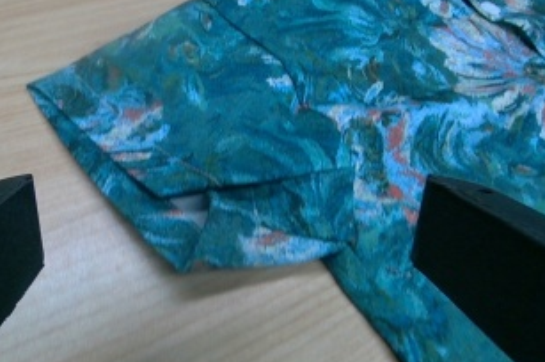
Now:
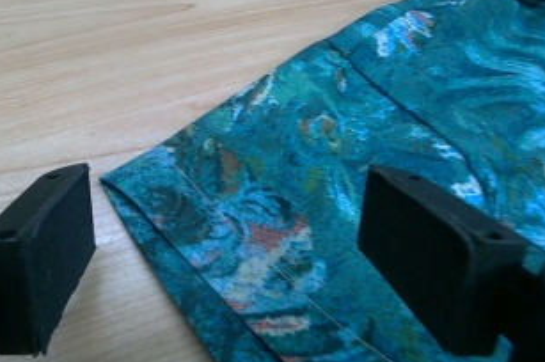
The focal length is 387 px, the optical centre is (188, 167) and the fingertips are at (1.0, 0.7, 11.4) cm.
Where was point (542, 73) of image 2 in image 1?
[360, 10]
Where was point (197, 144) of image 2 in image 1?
[92, 62]
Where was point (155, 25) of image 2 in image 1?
out of view
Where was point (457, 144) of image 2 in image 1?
[278, 55]
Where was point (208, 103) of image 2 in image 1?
[106, 40]
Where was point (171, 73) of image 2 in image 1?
[85, 24]
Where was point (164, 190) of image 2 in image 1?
[65, 87]
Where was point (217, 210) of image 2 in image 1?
[102, 100]
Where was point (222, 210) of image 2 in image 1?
[106, 99]
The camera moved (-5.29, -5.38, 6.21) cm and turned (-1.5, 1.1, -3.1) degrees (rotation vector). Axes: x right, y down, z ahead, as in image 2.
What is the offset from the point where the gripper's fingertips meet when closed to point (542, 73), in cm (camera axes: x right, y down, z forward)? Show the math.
In image 1: (360, 10)
Lens distortion: small
With the camera's turn undone = (360, 10) rotated by (1.5, -1.1, 3.1) degrees = (361, 9)
Shift in x = 361 - 542 = -181 px
Pixels from centre = 361 - 188 = 173 px
Depth = (focal length * move right - pixels from centre * move ahead) / shift = (387 * (-5.29) - 173 * 6.21) / (-181) = (-2047.23 - 1074.33) / (-181) = -3121.56 / (-181) = 17.2 cm
Right of the camera ≈ 15.9 cm
Down from the camera ≈ -4.2 cm
From the fingertips = (right, down, depth) - fingertips = (15.9, -4.2, 17.2) - (1.0, 0.7, 11.4) = (14.9, -4.9, 5.8) cm
Would closing now pinch that exact spot? no
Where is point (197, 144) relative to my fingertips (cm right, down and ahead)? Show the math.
In image 1: (92, 62)
Lens distortion: small
With the camera's turn undone = (92, 62) rotated by (1.5, -1.1, 3.1) degrees = (89, 45)
Shift in x = 89 - 197 = -108 px
Pixels from centre = 89 - 188 = -99 px
Depth = (focal length * move right - pixels from centre * move ahead) / shift = (387 * (-5.29) - (-99) * 6.21) / (-108) = (-2047.23 - (-614.79)) / (-108) = -1432.44 / (-108) = 13.3 cm
Right of the camera = (x - centre x) * depth / focal length = (197 - 188) * 13.3 / 387 = 0.3 cm
Down from the camera = (y - centre y) * depth / focal length = (144 - 167) * 13.3 / 387 = -0.8 cm
From the fingertips = (right, down, depth) - fingertips = (0.3, -0.8, 13.3) - (1.0, 0.7, 11.4) = (-0.7, -1.5, 1.9) cm
Would closing now pinch that exact spot? no
